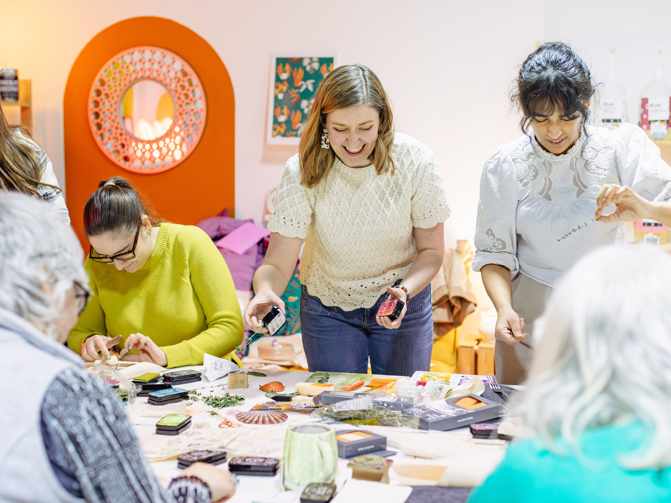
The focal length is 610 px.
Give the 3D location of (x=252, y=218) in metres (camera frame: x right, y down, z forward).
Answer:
(-0.57, -0.22, 4.17)

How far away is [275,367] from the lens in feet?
10.9

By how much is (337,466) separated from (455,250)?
2691 mm

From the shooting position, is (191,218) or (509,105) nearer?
(509,105)

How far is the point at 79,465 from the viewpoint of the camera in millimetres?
814

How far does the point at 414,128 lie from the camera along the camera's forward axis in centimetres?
391

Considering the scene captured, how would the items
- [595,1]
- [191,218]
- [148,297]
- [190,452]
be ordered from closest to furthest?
[190,452], [148,297], [595,1], [191,218]

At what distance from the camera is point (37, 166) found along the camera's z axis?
6.60 feet

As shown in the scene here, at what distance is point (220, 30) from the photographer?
4.09 m

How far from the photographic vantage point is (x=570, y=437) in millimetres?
727

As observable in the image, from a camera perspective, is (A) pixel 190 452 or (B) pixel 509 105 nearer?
(A) pixel 190 452

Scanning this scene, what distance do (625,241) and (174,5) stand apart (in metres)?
3.19

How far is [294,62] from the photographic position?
13.1ft

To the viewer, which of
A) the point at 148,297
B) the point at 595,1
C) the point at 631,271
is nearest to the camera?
the point at 631,271

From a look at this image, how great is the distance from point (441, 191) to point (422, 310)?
405mm

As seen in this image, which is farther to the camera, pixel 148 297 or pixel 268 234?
pixel 268 234

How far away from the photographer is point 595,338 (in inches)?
29.2

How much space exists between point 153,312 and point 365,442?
3.66 feet

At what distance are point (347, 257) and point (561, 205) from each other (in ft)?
2.24

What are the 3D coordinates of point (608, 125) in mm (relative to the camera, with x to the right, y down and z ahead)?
(1470, -677, 3319)

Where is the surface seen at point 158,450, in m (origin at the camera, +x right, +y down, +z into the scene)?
(-0.38, 0.42, 1.30)

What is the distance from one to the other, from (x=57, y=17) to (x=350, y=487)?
168 inches

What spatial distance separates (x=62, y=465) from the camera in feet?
2.67
